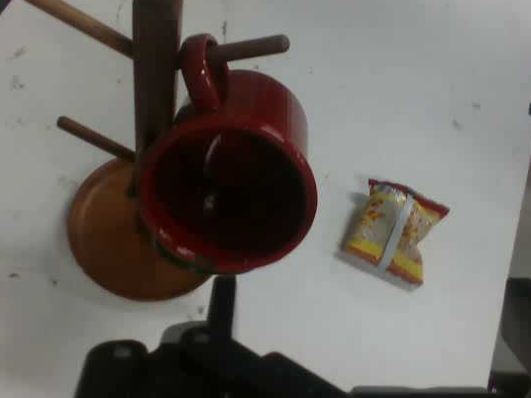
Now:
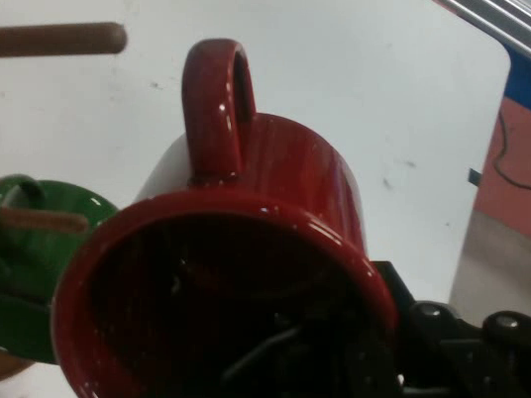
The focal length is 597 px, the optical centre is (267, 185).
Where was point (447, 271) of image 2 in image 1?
[515, 192]
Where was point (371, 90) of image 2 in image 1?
[434, 47]
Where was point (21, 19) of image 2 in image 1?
hidden
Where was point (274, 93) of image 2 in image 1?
[352, 61]
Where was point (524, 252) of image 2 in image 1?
out of view
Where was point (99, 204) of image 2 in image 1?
hidden
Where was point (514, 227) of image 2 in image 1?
out of view
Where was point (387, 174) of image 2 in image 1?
[456, 117]
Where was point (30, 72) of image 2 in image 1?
hidden
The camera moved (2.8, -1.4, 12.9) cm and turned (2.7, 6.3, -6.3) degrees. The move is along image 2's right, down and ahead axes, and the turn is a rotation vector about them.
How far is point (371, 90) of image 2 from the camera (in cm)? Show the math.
Match in image 1: (434, 47)
Lens distortion: small
Corrected for the turn = (434, 47) rotated by (-2.7, -6.3, 6.3) degrees = (376, 94)
Disparity in x = 376 - 371 = 5 px, too small to triangulate
Depth ≈ 61.4 cm
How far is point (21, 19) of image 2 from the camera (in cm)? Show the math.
Match in image 1: hidden, so can't triangulate
Depth ≈ 51.5 cm
